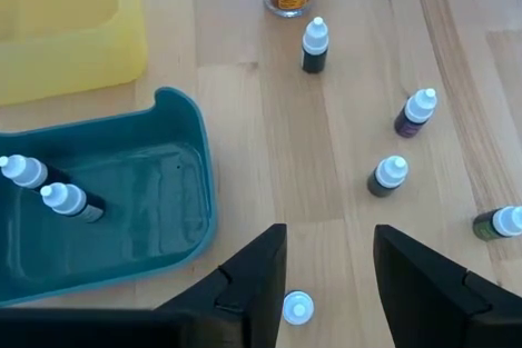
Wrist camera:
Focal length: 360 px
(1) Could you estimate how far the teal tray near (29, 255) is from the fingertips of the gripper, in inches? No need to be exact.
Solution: Looks like 9 in.
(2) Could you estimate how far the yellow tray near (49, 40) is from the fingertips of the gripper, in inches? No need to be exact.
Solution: Looks like 8 in.
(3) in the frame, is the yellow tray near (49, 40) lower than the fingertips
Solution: No.
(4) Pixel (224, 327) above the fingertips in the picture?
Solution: No.
